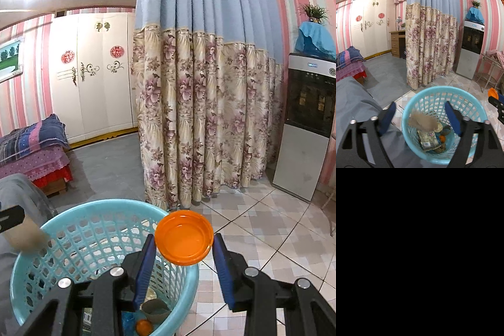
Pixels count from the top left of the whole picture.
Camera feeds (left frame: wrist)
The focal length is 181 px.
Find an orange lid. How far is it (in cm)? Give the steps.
Pixel: (184, 237)
Endpoints: (184, 210), (184, 266)
Size in pixels = 266 - 210 = 56 px
True size ≈ 4.0 cm
Depth = focal length · true size / size in pixels = 181 · 4.0 / 56 = 12.9 cm
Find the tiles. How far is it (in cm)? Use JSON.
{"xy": [285, 233], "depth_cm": 86.5}
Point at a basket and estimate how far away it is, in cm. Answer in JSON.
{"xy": [60, 227], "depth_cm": 24.3}
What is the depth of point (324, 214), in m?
0.966
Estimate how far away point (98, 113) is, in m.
2.274
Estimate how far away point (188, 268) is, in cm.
17.2
